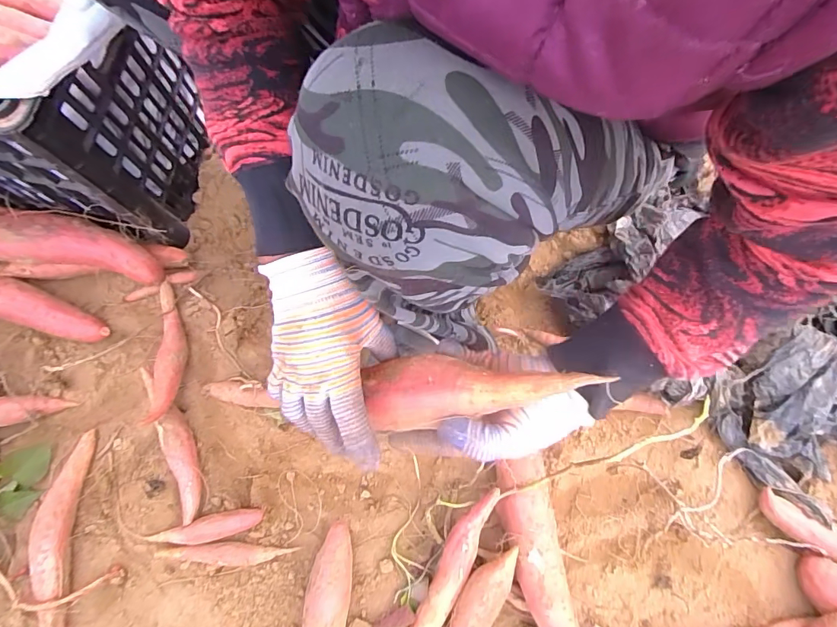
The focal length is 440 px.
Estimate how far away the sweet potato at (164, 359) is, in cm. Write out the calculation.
Opposite edges: (168, 277), (151, 422)
Real size ≈ 18.2 cm
Apparent size = √((168 - 151)² + (422 - 277)²) = 146 px
Distance = focal length · real size / apparent size = 440 · 18.2 / 146 = 54.8 cm
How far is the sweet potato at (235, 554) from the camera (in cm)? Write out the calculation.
Opposite edges: (156, 551), (294, 551)
Real size ≈ 15.4 cm
Apparent size = 294 - 156 = 138 px
Distance = focal length · real size / apparent size = 440 · 15.4 / 138 = 49.1 cm
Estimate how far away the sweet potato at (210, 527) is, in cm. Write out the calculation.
Opposite edges: (149, 541), (263, 510)
Real size ≈ 13.4 cm
Apparent size = √((263 - 149)² + (541 - 510)²) = 118 px
Distance = focal length · real size / apparent size = 440 · 13.4 / 118 = 50.0 cm
